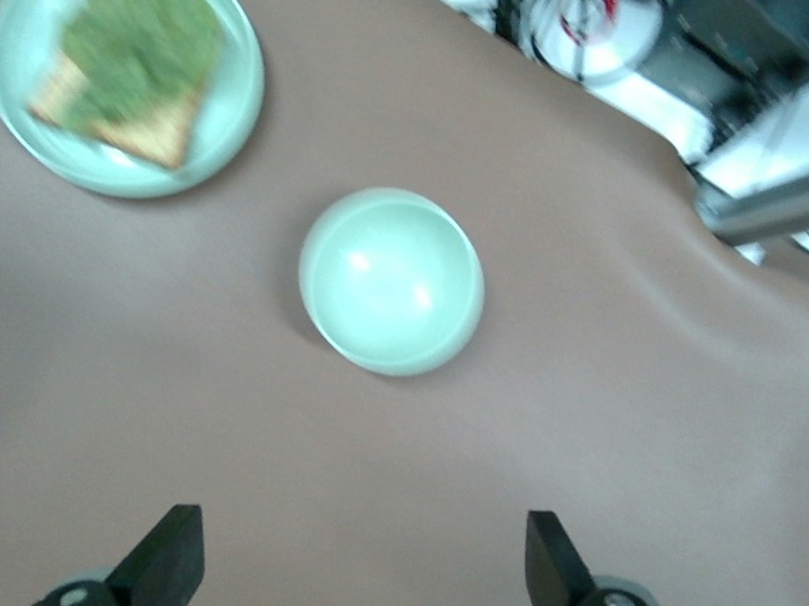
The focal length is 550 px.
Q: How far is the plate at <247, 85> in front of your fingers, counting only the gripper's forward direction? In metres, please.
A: 0.201 metres.
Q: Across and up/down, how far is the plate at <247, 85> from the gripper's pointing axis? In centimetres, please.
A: Left 8.7 centimetres, up 20.2 centimetres.
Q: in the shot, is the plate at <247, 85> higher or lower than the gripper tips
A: Higher.
